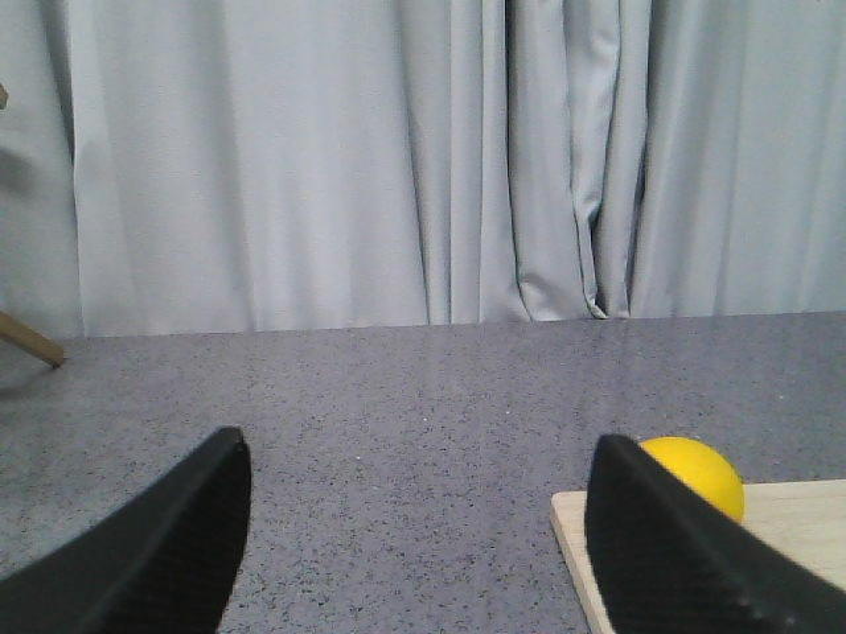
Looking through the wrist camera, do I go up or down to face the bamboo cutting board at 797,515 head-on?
down

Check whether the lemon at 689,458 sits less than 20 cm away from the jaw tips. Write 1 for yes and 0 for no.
0

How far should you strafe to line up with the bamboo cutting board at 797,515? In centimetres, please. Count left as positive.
-23.6

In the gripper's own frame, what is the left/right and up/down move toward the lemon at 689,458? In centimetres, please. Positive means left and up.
-14.9, -14.0

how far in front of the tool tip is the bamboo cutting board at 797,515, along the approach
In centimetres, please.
23.4

